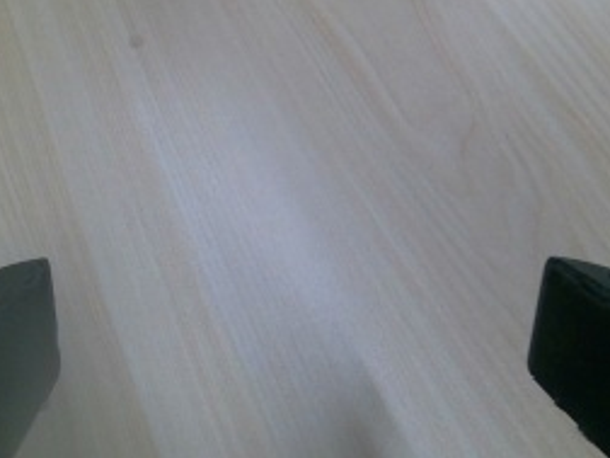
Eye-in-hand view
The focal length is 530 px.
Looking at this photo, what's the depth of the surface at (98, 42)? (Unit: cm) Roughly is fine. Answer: About 20 centimetres
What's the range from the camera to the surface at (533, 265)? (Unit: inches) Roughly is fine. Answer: About 7 inches
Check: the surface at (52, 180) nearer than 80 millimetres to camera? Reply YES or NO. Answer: NO
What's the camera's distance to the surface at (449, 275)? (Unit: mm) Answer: About 174 millimetres
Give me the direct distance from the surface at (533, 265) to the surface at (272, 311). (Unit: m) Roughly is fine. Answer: About 0.09 metres
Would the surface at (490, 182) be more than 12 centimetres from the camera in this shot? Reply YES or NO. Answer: YES
